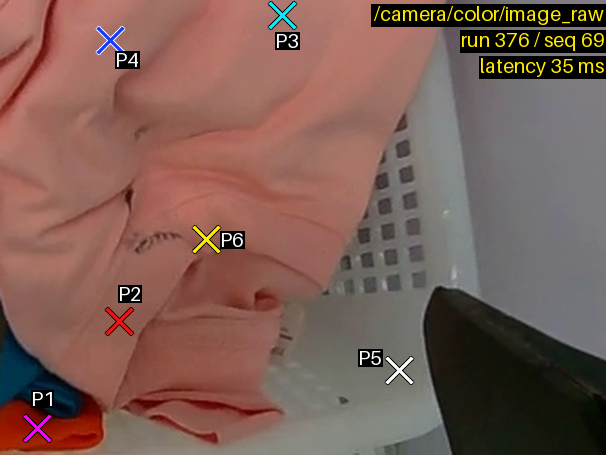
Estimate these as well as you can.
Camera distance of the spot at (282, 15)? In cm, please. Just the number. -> 24.2
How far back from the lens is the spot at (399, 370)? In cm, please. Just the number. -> 29.5
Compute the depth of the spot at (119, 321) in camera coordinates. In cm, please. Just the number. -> 23.1
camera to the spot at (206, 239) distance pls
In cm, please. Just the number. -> 25.0
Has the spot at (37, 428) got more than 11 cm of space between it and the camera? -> yes
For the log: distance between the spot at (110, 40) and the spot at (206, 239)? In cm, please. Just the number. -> 7.9
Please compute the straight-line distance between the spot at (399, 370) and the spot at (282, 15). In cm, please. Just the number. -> 14.6
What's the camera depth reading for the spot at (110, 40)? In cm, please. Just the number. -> 20.3
